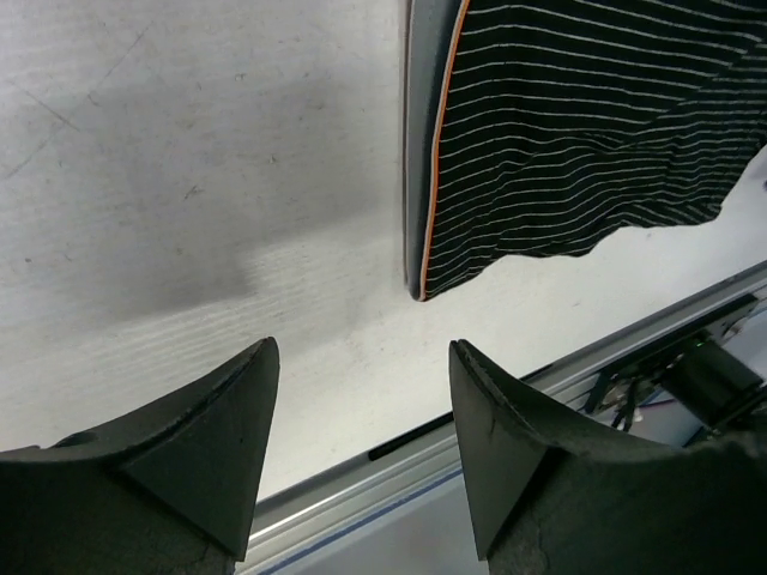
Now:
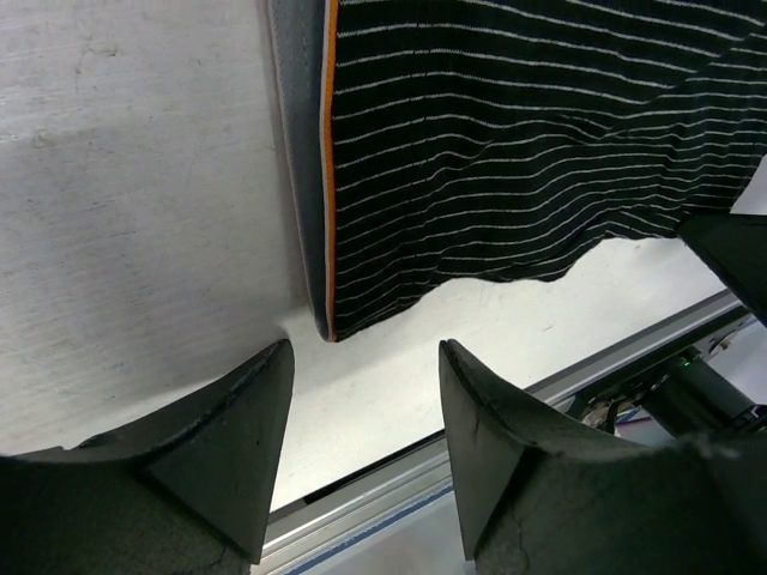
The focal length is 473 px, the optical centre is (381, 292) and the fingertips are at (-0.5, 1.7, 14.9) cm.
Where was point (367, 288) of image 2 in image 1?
[449, 259]
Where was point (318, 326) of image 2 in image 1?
[412, 287]
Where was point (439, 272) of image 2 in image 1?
[498, 249]
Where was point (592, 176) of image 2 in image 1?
[610, 177]
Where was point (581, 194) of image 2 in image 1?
[602, 190]
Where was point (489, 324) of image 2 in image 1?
[529, 298]
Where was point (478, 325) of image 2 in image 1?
[521, 298]
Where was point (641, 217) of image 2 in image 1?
[651, 209]
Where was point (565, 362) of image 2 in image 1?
[590, 337]
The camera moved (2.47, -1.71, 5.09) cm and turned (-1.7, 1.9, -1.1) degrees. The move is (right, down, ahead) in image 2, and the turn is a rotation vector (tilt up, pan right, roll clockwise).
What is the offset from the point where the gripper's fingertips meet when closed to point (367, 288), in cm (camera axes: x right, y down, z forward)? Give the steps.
In image 1: (449, 259)
Lens distortion: small
With the camera's turn undone = (449, 259) rotated by (1.7, -1.9, 1.1) degrees = (434, 246)
Parallax in x = 434 - 367 = 67 px
Pixels from centre = 434 - 381 = 53 px
Depth = (focal length · move right - pixels from centre · move ahead) / parallax = (473 · 2.47 - 53 · 5.09) / 67 = (1168.31 - 269.77) / 67 = 898.54 / 67 = 13.4 cm
Right of the camera = (x - centre x) · depth / focal length = (367 - 381) · 13.4 / 473 = -0.4 cm
Down from the camera = (y - centre y) · depth / focal length = (288 - 292) · 13.4 / 473 = -0.1 cm
From the fingertips = (right, down, depth) - fingertips = (-0.4, -0.1, 13.4) - (-0.5, 1.7, 14.9) = (0.1, -1.8, -1.5) cm
Between the fingers? no
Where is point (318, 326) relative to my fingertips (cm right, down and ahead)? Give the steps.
In image 1: (412, 287)
Lens distortion: small
With the camera's turn undone = (412, 287) rotated by (1.7, -1.9, 1.1) degrees = (397, 273)
Parallax in x = 397 - 318 = 79 px
Pixels from centre = 397 - 381 = 16 px
Depth = (focal length · move right - pixels from centre · move ahead) / parallax = (473 · 2.47 - 16 · 5.09) / 79 = (1168.31 - 81.44) / 79 = 1086.87 / 79 = 13.8 cm
Right of the camera = (x - centre x) · depth / focal length = (318 - 381) · 13.8 / 473 = -1.8 cm
Down from the camera = (y - centre y) · depth / focal length = (326 - 292) · 13.8 / 473 = 1.0 cm
From the fingertips = (right, down, depth) - fingertips = (-1.8, 1.0, 13.8) - (-0.5, 1.7, 14.9) = (-1.3, -0.7, -1.1) cm
Between the fingers? maybe
